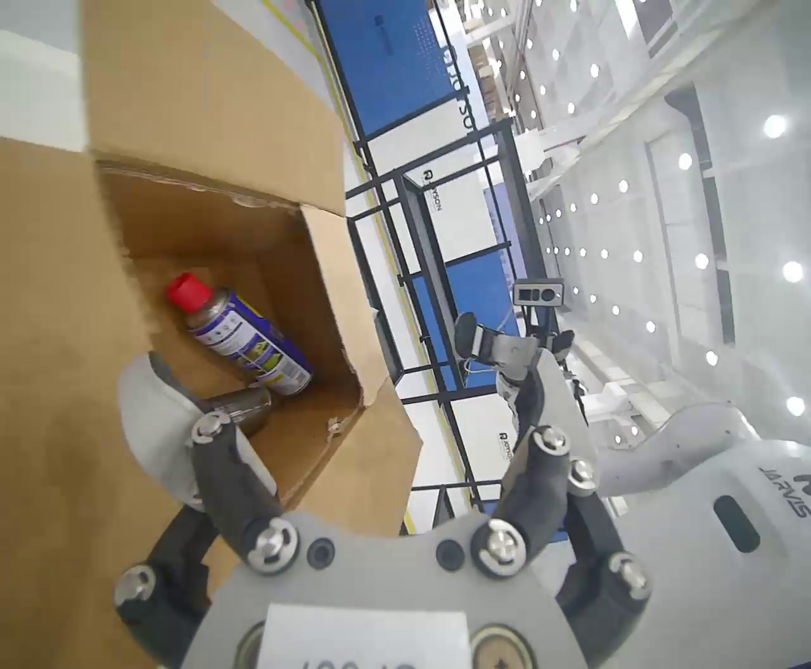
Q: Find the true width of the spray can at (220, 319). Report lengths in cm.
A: Best guess: 6.0 cm.
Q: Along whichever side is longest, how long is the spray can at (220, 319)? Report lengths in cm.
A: Roughly 19.5 cm at its longest.
